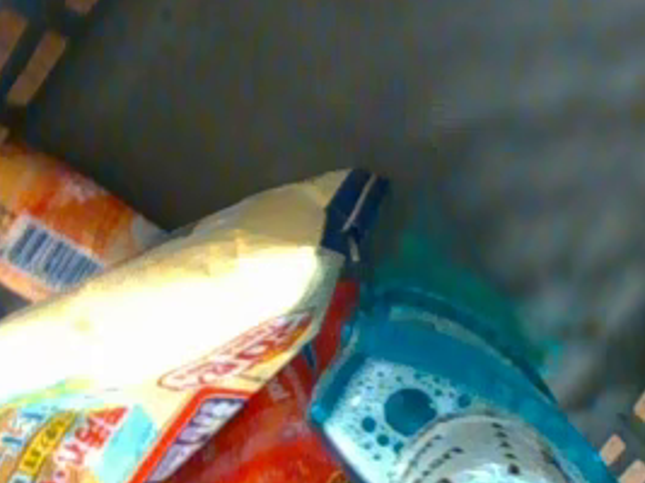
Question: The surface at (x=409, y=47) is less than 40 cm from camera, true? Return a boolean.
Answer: True

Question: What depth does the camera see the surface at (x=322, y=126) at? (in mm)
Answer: About 287 mm.

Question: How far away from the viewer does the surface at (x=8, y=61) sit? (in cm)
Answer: It's 26.1 cm away.

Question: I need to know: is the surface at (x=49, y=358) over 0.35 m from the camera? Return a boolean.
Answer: False

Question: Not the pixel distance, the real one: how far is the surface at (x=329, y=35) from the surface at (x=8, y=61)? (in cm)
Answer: About 10.2 cm, straight-line.

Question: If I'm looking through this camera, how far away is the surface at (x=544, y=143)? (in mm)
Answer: I'd say 275 mm.

